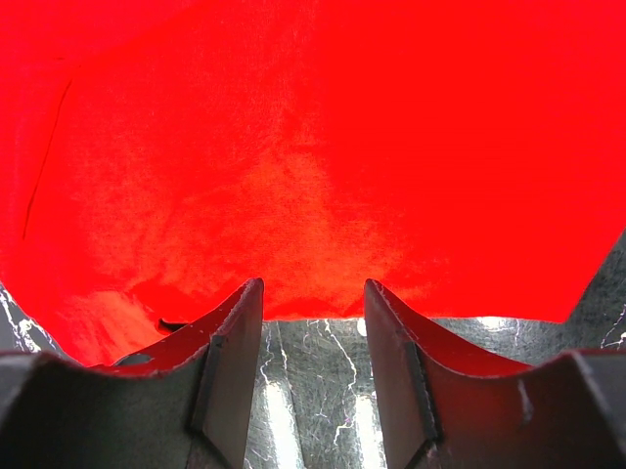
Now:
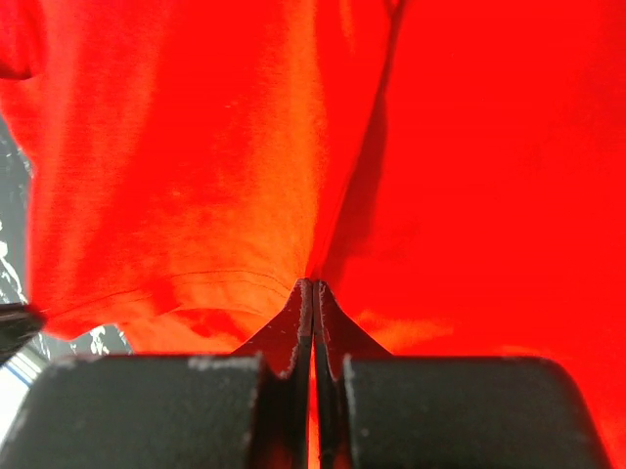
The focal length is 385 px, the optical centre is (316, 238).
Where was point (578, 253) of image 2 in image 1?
[178, 144]
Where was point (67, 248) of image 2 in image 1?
out of view
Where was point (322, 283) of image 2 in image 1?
moved
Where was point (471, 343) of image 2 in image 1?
[177, 210]
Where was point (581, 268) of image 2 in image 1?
[183, 150]
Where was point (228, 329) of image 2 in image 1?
[95, 282]
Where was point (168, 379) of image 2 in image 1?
on the gripper
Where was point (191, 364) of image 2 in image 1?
on the gripper
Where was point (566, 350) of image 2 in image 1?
[202, 190]
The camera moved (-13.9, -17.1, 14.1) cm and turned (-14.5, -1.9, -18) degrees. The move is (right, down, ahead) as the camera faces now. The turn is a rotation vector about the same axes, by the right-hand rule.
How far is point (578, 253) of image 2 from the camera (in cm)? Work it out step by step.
In image 1: (178, 144)
Lens distortion: small
With the camera's turn undone = (178, 144) rotated by (14.5, 1.9, 18) degrees = (233, -8)
Shift in x = 233 - 578 = -345 px
Pixels from centre = 233 - 316 = -83 px
Depth = (focal length * move right - pixels from centre * move ahead) / shift = (385 * (-13.9) - (-83) * 14.1) / (-345) = (-5351.5 - (-1170.3)) / (-345) = -4181.2 / (-345) = 12.1 cm
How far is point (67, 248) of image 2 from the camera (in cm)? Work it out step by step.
In image 1: out of view, so can't triangulate
Depth ≈ 18.8 cm
